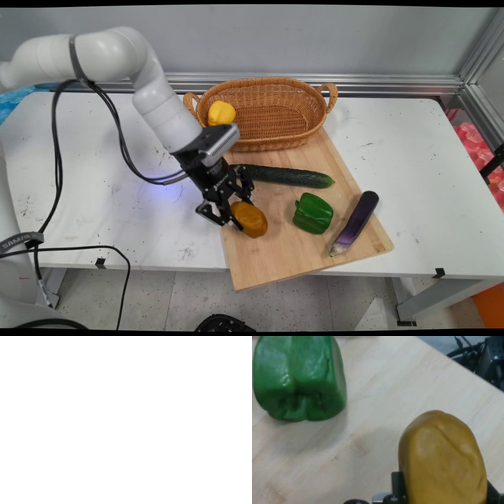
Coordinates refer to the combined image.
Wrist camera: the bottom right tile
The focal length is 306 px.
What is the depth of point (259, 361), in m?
0.227
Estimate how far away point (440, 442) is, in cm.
15.6
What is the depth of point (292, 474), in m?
0.254
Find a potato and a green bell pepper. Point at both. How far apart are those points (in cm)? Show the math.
Potato: pixel (443, 471), depth ≈ 15.0 cm
Green bell pepper: pixel (299, 366), depth ≈ 22.5 cm
Gap in the image plane ≈ 11.4 cm
Depth gap = 22.5 - 15.0 = 7.5 cm
Total distance = √(gap in the image plane² + depth gap²) = √(11.4² + 7.5²) = 13.6 cm
